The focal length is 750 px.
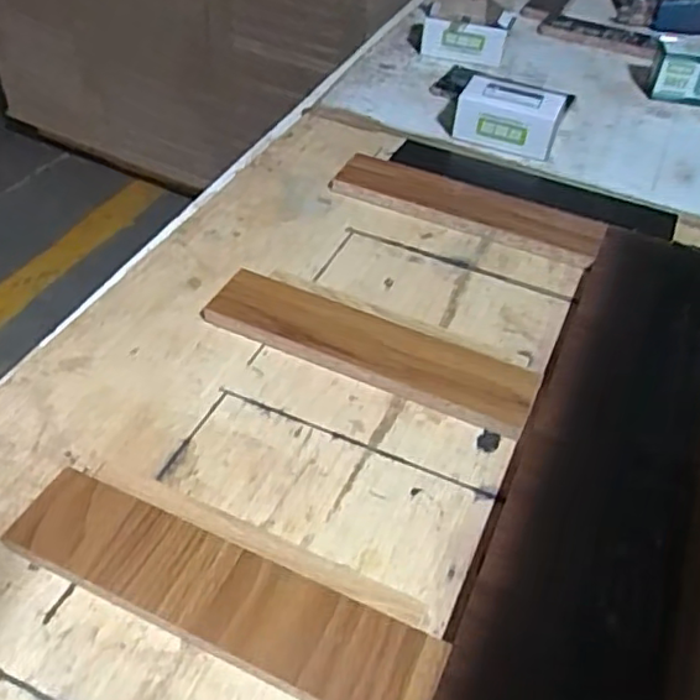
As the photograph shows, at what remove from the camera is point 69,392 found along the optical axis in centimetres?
56.2

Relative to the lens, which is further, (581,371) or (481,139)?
(481,139)

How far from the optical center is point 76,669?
41.6cm

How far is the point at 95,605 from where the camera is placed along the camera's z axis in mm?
445

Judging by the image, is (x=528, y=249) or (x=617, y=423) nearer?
(x=617, y=423)

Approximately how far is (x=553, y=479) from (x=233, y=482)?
8.71 inches

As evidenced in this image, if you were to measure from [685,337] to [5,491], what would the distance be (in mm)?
528

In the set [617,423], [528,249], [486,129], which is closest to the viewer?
[617,423]

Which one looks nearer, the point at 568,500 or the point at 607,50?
the point at 568,500

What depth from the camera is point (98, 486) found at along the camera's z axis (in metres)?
0.485

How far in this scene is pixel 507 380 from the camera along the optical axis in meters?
0.580

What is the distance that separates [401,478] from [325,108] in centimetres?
57.2

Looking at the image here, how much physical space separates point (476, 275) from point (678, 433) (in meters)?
0.234

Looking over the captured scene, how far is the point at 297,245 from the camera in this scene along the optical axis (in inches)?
27.68

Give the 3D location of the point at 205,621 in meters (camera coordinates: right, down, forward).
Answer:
(-0.082, 0.154, 0.424)

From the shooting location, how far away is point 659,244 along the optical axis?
0.726 meters

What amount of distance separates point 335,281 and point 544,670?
374mm

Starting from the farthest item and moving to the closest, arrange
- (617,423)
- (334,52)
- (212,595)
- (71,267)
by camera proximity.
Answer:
(71,267)
(334,52)
(617,423)
(212,595)

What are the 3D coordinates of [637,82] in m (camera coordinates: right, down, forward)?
(0.395, -0.367, 1.023)

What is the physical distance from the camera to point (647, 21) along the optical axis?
3.753ft

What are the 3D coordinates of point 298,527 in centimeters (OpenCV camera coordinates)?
(-3.4, 11.6, 48.8)

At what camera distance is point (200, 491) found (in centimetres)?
50.3

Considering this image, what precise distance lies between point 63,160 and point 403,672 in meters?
2.287
